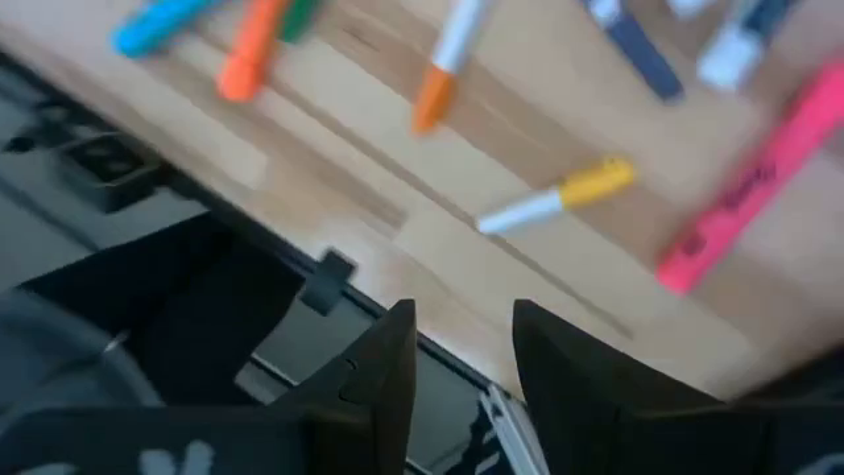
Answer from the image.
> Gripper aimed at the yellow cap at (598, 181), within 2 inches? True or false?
false
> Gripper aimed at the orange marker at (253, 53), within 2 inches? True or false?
false
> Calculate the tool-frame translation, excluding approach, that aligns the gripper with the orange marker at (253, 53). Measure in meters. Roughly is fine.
To line the gripper up with the orange marker at (253, 53) in its own frame, it should move 0.10 meters to the left and 0.07 meters up.
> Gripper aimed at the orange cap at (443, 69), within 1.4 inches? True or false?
false
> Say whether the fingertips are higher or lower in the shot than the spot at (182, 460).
The fingertips are higher in the shot.
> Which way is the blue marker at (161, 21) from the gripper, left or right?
To reach the blue marker at (161, 21), the hand has to go left.
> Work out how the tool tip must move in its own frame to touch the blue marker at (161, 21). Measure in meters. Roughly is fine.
In the end effector's own frame, reaching the blue marker at (161, 21) takes a move of 0.16 meters to the left, 0.09 meters up and 0.17 meters forward.
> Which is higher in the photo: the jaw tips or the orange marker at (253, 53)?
The orange marker at (253, 53) is higher in the photo.
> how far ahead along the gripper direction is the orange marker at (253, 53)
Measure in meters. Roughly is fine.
Ignoring sideways offset, the orange marker at (253, 53) is ahead of the fingertips along the approach axis by 0.16 meters.
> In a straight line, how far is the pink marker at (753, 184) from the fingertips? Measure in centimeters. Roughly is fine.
The pink marker at (753, 184) lies roughly 17 centimeters from the fingertips.
